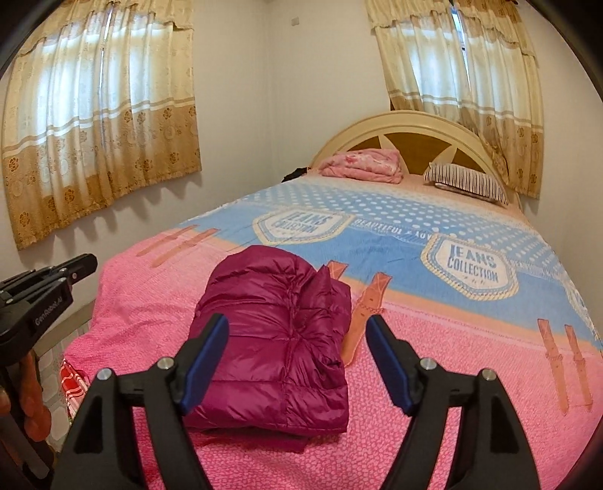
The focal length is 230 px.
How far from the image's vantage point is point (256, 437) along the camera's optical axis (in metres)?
0.21

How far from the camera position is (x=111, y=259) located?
0.63 m

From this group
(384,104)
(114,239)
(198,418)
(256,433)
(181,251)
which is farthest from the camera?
(384,104)

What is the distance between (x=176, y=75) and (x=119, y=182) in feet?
2.87

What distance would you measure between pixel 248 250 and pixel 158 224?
1.45 meters

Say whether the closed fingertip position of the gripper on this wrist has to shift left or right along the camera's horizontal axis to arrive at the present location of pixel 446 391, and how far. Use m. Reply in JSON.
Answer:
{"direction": "right", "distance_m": 0.052}

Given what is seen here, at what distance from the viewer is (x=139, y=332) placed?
375 millimetres

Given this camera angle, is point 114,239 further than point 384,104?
No

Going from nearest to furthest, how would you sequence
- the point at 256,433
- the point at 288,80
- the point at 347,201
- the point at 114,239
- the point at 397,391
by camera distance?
the point at 397,391 < the point at 256,433 < the point at 347,201 < the point at 114,239 < the point at 288,80

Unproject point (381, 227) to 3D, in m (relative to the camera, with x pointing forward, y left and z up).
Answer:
(0.736, -0.293, 0.098)

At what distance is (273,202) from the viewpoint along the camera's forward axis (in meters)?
1.02

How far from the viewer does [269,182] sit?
8.011 feet

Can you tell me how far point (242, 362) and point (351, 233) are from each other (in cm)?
54.9

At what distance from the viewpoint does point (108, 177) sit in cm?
101.5

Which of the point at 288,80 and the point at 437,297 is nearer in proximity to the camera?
the point at 437,297

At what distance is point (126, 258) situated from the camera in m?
0.62

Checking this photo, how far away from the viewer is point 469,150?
1.24 meters

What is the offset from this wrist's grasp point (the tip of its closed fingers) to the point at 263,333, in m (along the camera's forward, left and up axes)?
(0.152, 0.041, -0.060)

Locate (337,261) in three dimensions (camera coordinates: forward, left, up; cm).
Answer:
(56.6, -10.5, -1.0)

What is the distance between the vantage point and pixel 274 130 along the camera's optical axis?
86.27 inches

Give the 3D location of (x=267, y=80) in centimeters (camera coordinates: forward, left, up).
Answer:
(190.2, 29.0, 186.1)

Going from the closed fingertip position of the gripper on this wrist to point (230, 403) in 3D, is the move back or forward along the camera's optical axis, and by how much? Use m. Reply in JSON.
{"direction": "forward", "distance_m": 0.068}

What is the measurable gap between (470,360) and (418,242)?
432mm

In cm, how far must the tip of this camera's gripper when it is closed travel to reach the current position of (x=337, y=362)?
13.7

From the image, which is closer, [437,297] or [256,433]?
[256,433]

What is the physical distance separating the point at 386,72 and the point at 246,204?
1626mm

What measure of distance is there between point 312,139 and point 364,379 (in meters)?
2.17
